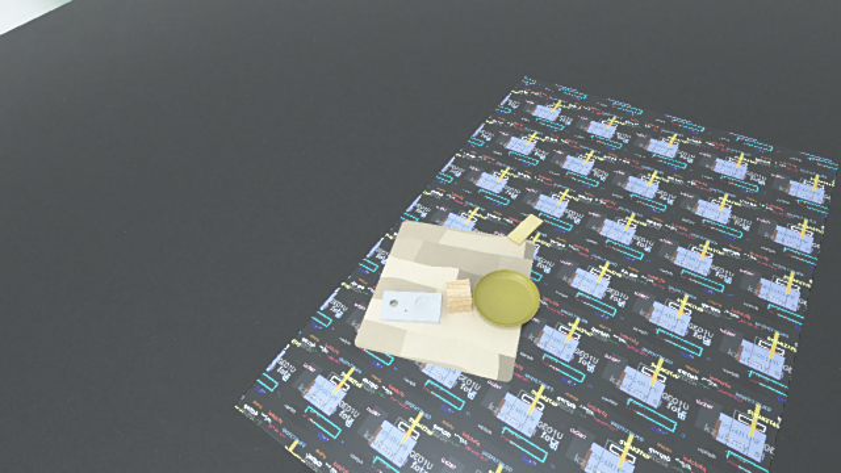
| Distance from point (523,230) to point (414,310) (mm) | 313 mm |
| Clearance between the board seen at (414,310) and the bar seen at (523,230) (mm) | 208 mm |
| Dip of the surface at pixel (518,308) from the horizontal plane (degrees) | 0 degrees |
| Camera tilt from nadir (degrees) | 39 degrees |
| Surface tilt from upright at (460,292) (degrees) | 90 degrees |
